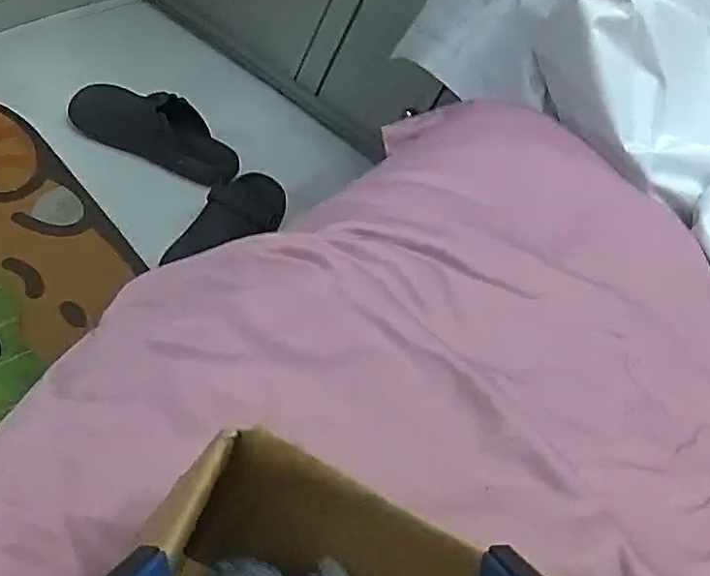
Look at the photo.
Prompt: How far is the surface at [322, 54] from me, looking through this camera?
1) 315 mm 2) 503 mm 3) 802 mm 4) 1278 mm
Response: 4)

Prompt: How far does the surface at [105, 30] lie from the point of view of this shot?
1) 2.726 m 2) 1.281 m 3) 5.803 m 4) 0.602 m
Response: 2)

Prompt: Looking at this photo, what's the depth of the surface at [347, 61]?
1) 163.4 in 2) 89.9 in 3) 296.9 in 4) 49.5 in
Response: 4)

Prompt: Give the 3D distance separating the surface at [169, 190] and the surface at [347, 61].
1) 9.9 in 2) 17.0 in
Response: 2)

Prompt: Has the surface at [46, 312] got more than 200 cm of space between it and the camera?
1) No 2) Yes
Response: 1)

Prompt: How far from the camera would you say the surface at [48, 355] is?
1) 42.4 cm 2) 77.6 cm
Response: 2)

